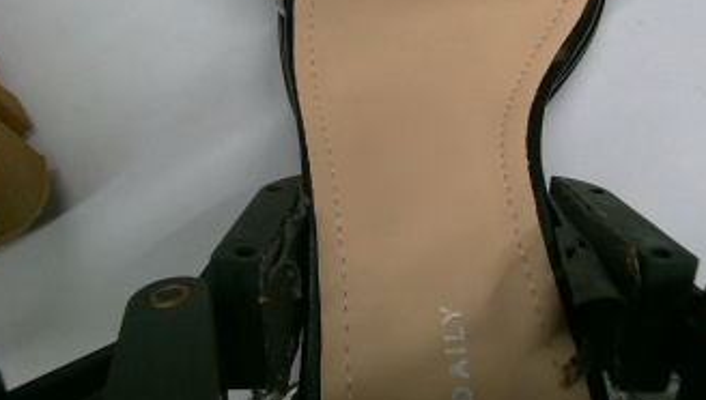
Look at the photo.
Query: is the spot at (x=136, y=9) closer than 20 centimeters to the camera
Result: Yep.
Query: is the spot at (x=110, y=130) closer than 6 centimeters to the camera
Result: Nope.
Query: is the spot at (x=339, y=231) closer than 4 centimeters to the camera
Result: Nope.
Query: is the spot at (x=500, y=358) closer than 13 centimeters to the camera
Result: Yep.
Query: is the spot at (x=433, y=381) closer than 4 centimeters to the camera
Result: Nope.
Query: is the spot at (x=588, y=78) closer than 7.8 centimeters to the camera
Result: Nope.
